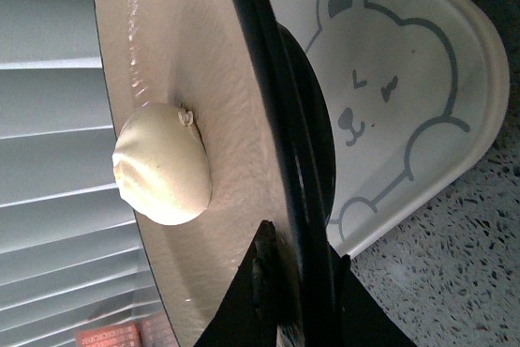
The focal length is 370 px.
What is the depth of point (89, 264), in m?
0.866
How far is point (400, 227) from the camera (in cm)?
14.9
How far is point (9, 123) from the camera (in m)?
0.466
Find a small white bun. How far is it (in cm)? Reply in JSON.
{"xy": [158, 158], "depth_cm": 15.6}
